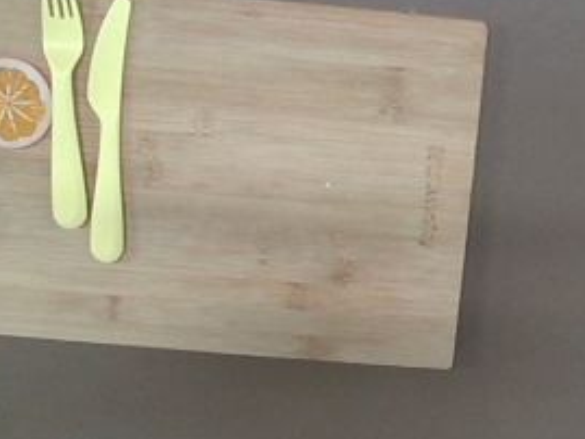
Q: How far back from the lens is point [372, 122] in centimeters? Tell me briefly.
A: Approximately 55 cm.
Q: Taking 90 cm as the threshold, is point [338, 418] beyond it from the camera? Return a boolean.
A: False
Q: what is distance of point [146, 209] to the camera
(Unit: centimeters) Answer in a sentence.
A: It's about 57 cm away.
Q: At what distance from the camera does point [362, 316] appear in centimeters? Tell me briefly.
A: Looks like 58 cm.
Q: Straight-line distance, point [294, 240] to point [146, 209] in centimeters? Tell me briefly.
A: Straight line: 10 cm.
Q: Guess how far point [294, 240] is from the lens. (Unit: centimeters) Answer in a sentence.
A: It's 57 cm away.
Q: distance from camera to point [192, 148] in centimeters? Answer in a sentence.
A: Point [192, 148] sits about 56 cm away.
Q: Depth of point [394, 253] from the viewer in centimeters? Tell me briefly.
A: Roughly 56 cm from the viewpoint.
